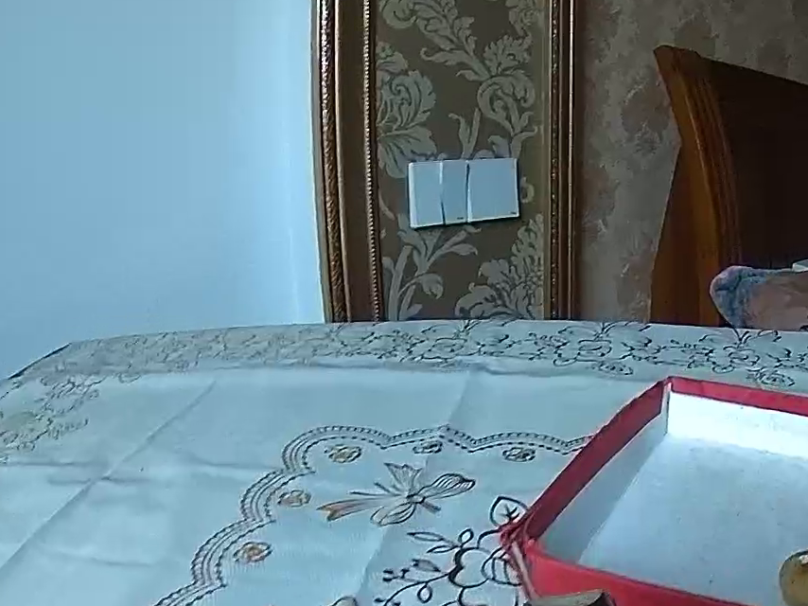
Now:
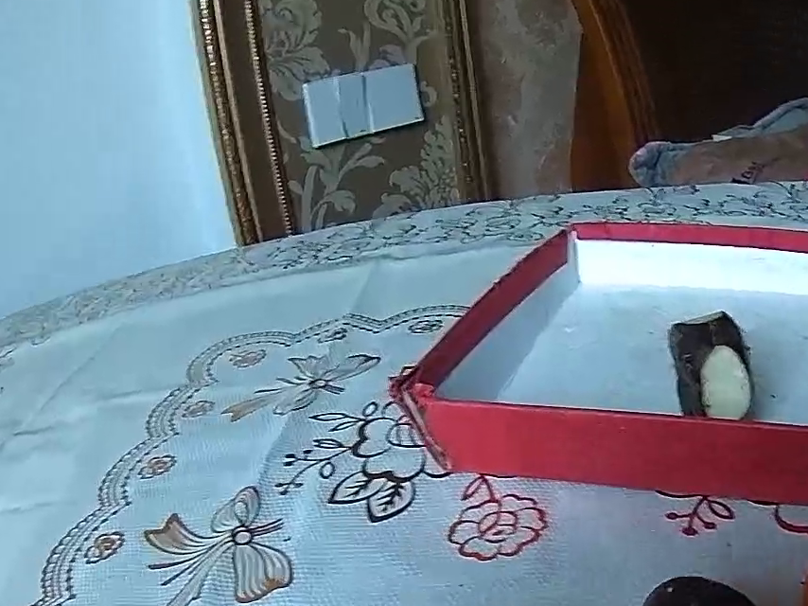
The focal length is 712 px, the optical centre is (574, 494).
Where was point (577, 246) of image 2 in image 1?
[671, 398]
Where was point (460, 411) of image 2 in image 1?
[564, 571]
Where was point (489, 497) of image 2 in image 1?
out of view
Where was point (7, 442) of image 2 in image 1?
[93, 484]
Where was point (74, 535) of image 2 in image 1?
[166, 605]
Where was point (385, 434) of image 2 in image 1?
[480, 566]
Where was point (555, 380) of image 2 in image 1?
[644, 535]
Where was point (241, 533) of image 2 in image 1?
out of view
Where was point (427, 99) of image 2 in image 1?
[525, 195]
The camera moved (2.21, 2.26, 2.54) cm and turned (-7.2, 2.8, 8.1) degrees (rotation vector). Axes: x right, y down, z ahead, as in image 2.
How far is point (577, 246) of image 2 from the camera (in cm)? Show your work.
In image 1: (671, 398)
Lens distortion: too large to triangulate
Depth ≈ 36.8 cm
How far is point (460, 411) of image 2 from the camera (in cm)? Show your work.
In image 1: (564, 571)
Lens distortion: small
With the camera's turn undone = (564, 571) rotated by (7.2, -2.8, -8.1) degrees = (534, 485)
Parallax in x = 534 - 460 = 74 px
Pixels from centre = 534 - 574 = -40 px
Depth = (focal length · move right - pixels from centre · move ahead) / parallax = (712 · 2.21 - (-40) · 2.54) / 74 = (1573.52 - (-101.6)) / 74 = 1675.12 / 74 = 22.6 cm
